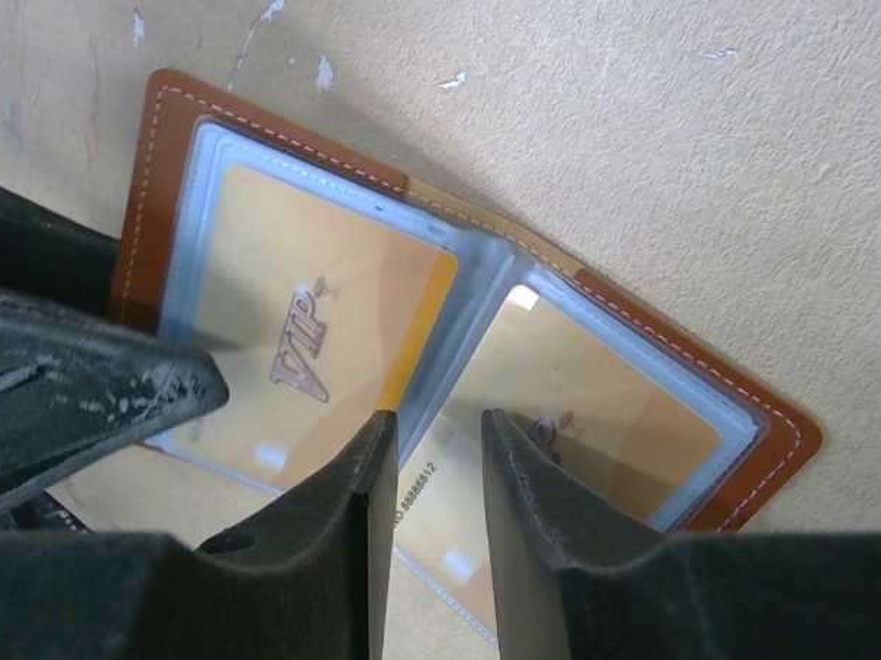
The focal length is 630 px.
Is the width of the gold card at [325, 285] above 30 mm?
Yes
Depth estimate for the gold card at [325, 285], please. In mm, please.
Approx. 138 mm
